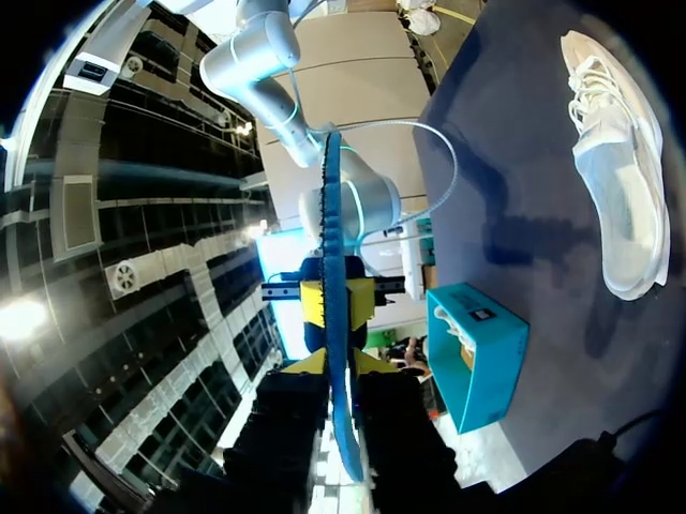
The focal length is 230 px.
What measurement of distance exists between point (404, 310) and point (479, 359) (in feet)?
6.865

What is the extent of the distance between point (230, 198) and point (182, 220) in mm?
2141

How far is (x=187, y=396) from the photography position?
356.0 centimetres

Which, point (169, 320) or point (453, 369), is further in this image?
point (169, 320)

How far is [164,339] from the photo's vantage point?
11.609ft

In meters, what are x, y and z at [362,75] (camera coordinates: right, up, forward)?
(0.222, 1.891, 1.704)

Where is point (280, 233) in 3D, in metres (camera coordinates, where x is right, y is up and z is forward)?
(-0.430, 0.203, 1.564)

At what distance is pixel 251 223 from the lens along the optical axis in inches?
284.89

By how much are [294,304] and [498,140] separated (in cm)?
153.8

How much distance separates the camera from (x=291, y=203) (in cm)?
217.4

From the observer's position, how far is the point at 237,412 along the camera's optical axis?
16.032ft

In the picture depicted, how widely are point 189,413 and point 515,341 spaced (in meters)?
5.873

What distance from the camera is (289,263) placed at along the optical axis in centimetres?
159.6

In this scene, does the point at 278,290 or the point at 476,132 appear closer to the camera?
the point at 278,290

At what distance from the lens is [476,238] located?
21.86 inches

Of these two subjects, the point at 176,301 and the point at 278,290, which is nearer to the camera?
the point at 278,290

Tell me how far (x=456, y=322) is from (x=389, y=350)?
84.44 inches

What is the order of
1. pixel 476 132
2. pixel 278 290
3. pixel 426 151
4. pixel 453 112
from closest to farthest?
pixel 278 290, pixel 476 132, pixel 453 112, pixel 426 151

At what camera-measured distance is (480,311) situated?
0.460 metres

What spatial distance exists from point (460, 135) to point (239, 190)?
7.578 metres

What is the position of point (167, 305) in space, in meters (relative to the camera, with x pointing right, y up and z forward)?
(-3.787, -0.946, 3.839)

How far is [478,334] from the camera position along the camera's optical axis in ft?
1.229

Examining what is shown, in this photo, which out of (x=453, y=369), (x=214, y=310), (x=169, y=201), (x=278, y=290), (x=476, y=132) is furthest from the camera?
(x=214, y=310)
